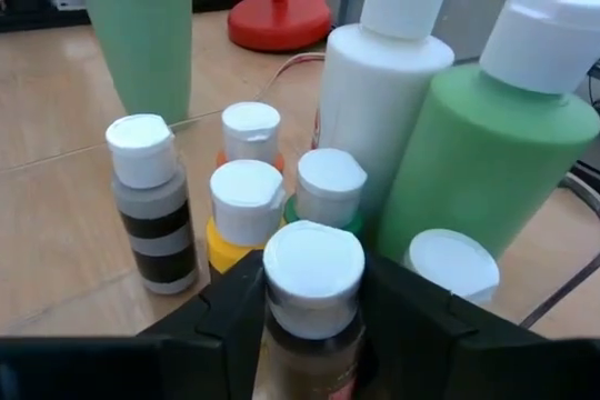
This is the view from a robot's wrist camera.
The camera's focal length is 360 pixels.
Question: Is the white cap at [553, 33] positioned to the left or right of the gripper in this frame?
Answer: right

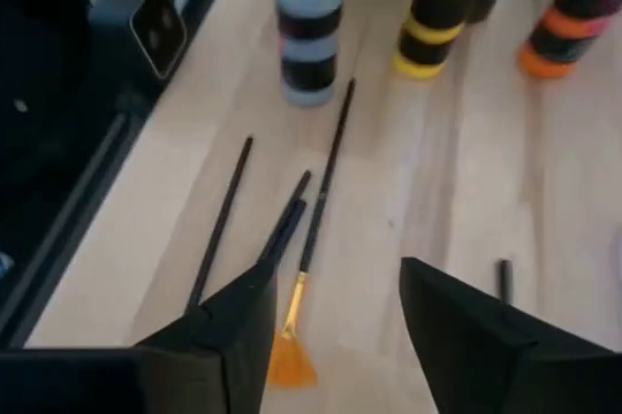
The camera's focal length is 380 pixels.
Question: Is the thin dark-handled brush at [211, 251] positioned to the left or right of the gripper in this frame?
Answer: left

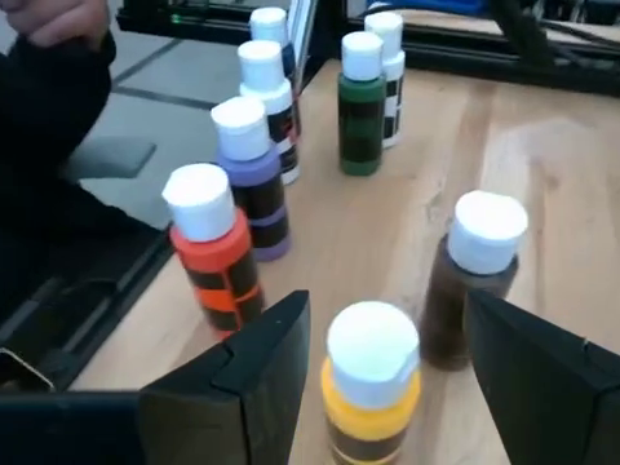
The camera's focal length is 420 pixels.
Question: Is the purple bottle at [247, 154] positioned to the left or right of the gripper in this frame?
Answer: left

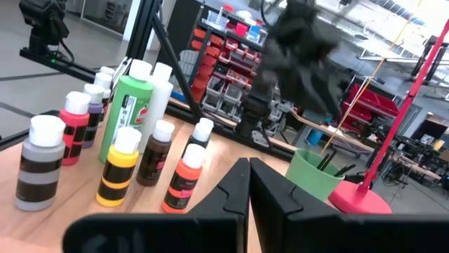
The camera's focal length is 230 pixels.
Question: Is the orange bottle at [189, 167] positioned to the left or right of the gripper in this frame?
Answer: left

